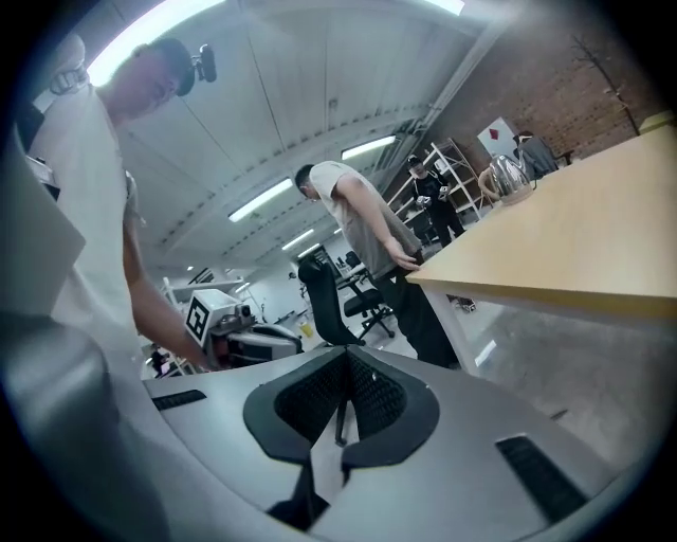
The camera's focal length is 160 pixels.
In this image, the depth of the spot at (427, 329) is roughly 69.7 centimeters.
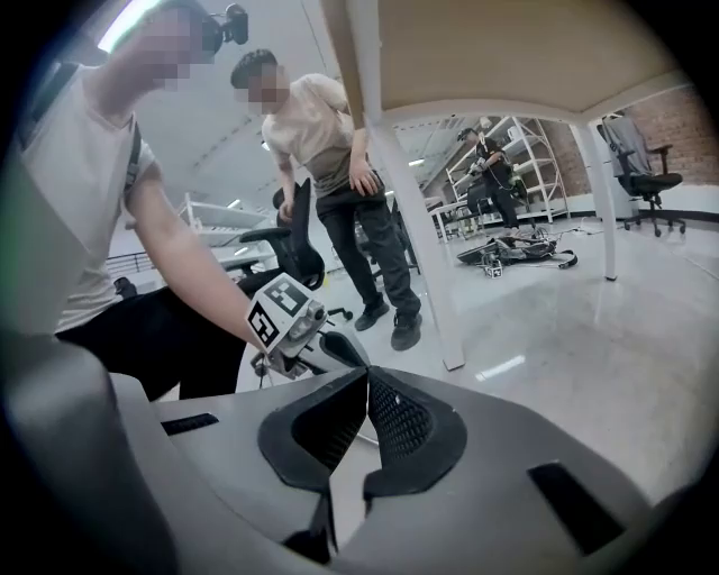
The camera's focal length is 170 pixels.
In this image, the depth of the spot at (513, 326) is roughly 46.6 centimeters.
